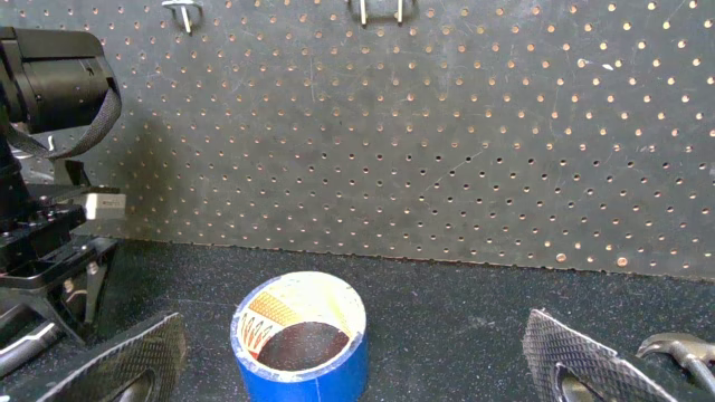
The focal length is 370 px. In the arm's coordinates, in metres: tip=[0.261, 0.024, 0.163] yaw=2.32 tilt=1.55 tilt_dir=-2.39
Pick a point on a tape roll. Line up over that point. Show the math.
Tape roll: at (298, 340)
Spot straight below the gripper: below the image
Error right in the image ≈ -0.052 m
Error up in the image ≈ 0.122 m
Image right, in the arm's axes = (cos(yaw), sin(yaw)) = (cos(2.32), sin(2.32)) = (-0.681, 0.732)
Image up, in the arm's axes = (-sin(yaw), cos(yaw)) = (-0.732, -0.681)
Move = error right * image right + error up * image up = -0.052 * (-0.681, 0.732) + 0.122 * (-0.732, -0.681) = (-0.054, -0.121) m
New position = tip + move = (0.261, 0.024) + (-0.054, -0.121) = (0.207, -0.097) m
Distance to move = sqrt((-0.054)^2 + (-0.121)^2) = 0.133 m
Lined up before moving (within 0.02 m)? 0.133 >= 0.02, so no
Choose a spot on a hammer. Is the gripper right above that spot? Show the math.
Hammer: at (690, 351)
Spot straight below the gripper: below the image
Error right in the image ≈ 0.212 m
Error up in the image ≈ 0.093 m
Image right, in the arm's axes = (cos(yaw), sin(yaw)) = (cos(2.32), sin(2.32)) = (-0.681, 0.732)
Image up, in the arm's axes = (-sin(yaw), cos(yaw)) = (-0.732, -0.681)
Move = error right * image right + error up * image up = 0.212 * (-0.681, 0.732) + 0.093 * (-0.732, -0.681) = (-0.212, 0.092) m
New position = tip + move = (0.261, 0.024) + (-0.212, 0.092) = (0.049, 0.116) m
Distance to move = sqrt((-0.212)^2 + 0.092^2) = 0.231 m
Lined up (within 0.02 m)? 0.231 >= 0.02, so no
